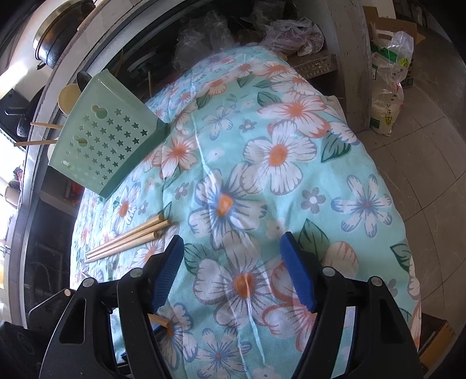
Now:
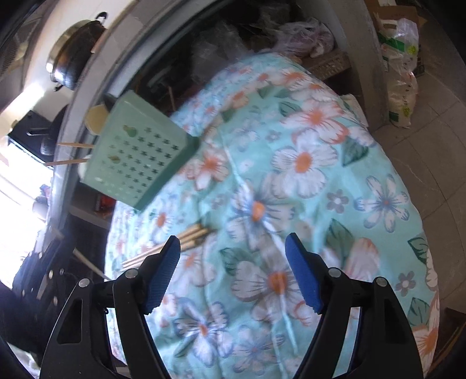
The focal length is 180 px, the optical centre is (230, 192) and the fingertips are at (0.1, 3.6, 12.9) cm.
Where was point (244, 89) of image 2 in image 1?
[223, 77]
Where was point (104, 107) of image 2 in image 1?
[78, 86]
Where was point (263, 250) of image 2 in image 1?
[228, 248]
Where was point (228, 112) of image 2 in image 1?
[203, 99]
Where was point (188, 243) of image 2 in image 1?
[148, 235]
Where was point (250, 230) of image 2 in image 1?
[215, 225]
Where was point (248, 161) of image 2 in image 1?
[218, 150]
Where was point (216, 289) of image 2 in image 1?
[177, 288]
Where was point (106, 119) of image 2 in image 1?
[78, 98]
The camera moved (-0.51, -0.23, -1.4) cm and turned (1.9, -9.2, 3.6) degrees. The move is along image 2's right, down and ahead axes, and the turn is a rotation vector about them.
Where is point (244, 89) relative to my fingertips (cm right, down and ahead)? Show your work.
Same point in image 1: (223, 77)
Lens distortion: too large to triangulate
Depth by eye ≈ 24.9 cm
Right of the camera ≈ 2.1 cm
Down from the camera ≈ -16.3 cm
Offset = (right, down, depth) − fingertips = (2.1, -16.3, 24.9) − (0.1, 3.6, 12.9) = (2.0, -19.9, 12.0) cm
Would closing now pinch that exact spot? no
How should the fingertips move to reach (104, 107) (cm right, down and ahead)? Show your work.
Same point in image 1: (78, 86)
Lens distortion: too large to triangulate
Depth by eye ≈ 19.7 cm
Right of the camera ≈ -19.0 cm
Down from the camera ≈ -12.8 cm
Offset = (right, down, depth) − fingertips = (-19.0, -12.8, 19.7) − (0.1, 3.6, 12.9) = (-19.1, -16.4, 6.8) cm
Would closing now pinch that exact spot? no
